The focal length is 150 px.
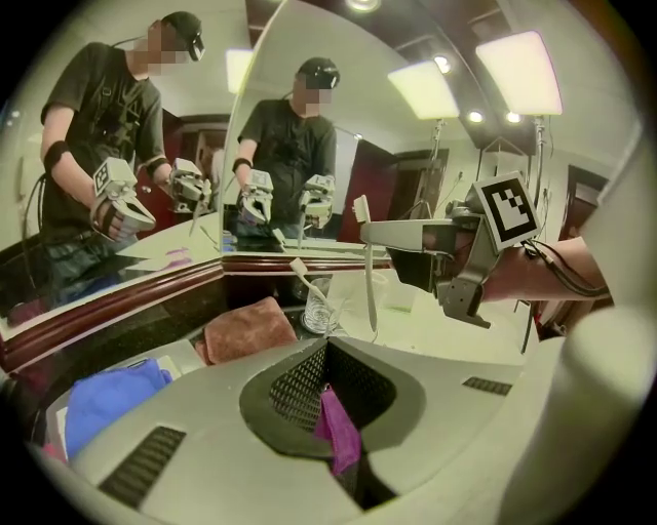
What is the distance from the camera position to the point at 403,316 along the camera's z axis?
403mm

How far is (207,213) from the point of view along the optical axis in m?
0.201

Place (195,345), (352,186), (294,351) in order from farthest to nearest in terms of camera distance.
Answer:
(352,186) → (195,345) → (294,351)

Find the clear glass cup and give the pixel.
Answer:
[316, 311]

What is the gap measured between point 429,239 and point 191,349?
33.4 cm

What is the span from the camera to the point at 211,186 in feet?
0.642

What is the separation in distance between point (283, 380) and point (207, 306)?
0.265 meters

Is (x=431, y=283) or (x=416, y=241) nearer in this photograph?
(x=416, y=241)

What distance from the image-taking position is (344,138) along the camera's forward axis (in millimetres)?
1601

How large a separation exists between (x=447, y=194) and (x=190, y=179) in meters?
1.899

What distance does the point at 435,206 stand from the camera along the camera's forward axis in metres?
1.381

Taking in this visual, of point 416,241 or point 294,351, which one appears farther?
point 416,241

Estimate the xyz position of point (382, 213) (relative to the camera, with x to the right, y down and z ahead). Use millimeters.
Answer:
(812, -652, 2040)

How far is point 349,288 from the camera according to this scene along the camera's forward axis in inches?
16.04

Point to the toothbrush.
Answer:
[369, 280]

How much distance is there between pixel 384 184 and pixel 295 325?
7.129ft

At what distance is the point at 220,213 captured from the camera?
0.219 m

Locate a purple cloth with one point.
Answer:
[339,434]

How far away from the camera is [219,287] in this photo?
25.3 centimetres

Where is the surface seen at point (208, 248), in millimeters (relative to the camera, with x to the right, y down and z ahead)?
(-188, -19, 218)
